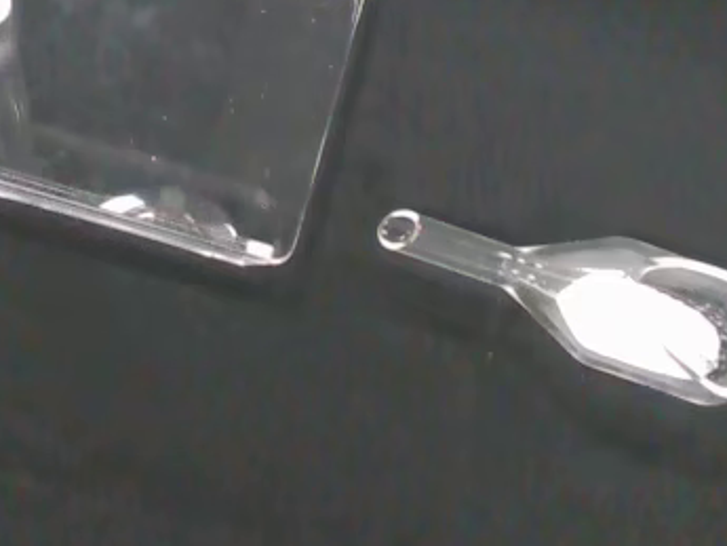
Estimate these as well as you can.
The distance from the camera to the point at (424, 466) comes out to 33.4 centimetres.
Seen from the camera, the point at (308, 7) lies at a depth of 36.4 centimetres.
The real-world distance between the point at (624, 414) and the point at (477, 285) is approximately 5.1 centimetres.
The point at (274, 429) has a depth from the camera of 33.0 centimetres.
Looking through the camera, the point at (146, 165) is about 34.2 centimetres away.
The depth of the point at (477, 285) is 35.0 centimetres.
